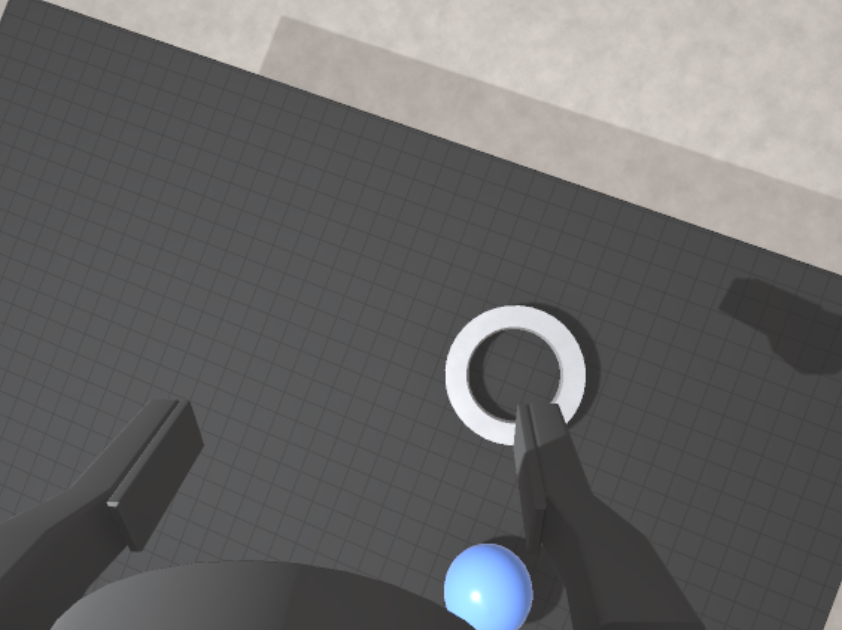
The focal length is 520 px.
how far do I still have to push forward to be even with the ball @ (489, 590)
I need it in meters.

0.125 m

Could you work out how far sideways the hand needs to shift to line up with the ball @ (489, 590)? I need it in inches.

Right 1.8 in

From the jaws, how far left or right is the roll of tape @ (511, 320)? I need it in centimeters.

Right 6.8 cm

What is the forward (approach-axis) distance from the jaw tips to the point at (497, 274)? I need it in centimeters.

30.9 cm

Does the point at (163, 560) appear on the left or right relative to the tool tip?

Left

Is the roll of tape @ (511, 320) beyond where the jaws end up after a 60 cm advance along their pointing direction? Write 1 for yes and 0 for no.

0

